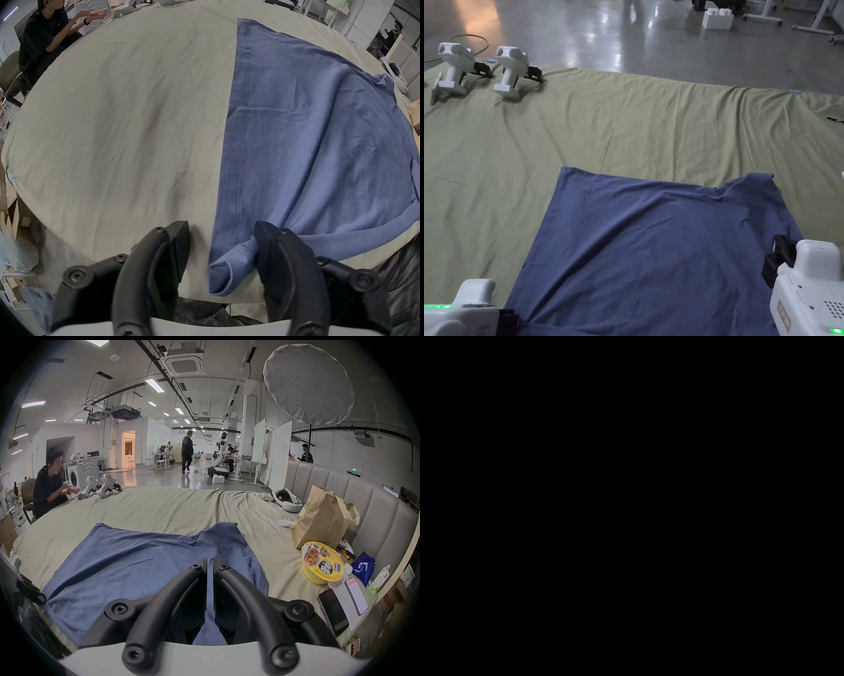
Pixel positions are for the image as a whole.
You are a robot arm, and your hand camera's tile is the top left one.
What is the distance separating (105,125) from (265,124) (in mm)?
192

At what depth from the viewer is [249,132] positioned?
0.523 ft

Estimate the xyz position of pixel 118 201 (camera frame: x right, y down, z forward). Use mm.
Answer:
(-89, 33, 126)

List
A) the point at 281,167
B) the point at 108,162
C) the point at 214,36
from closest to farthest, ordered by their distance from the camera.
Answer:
the point at 108,162 < the point at 281,167 < the point at 214,36

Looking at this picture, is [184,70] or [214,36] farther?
[214,36]

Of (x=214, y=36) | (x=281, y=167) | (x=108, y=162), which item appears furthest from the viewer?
(x=214, y=36)

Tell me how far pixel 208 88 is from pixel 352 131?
0.743 ft

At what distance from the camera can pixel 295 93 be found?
0.177 metres

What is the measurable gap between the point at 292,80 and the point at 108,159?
10.72 inches

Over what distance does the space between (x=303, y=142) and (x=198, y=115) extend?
0.429 ft

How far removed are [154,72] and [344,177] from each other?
0.972 ft

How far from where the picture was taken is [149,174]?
0.444 ft

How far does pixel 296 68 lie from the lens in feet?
0.622

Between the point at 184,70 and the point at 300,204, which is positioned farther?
the point at 184,70

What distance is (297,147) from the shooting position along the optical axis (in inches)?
6.27

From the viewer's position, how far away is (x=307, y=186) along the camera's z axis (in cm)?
15.0

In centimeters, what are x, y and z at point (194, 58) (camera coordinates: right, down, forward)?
(-2.5, -15.7, 17.7)

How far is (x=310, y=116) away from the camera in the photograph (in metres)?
0.167

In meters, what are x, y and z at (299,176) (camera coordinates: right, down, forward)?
(0.100, 0.010, 0.147)

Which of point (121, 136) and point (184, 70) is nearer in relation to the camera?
point (121, 136)

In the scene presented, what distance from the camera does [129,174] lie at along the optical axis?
0.430 ft

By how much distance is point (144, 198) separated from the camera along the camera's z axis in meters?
0.130

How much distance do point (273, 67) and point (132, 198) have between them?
0.248 m
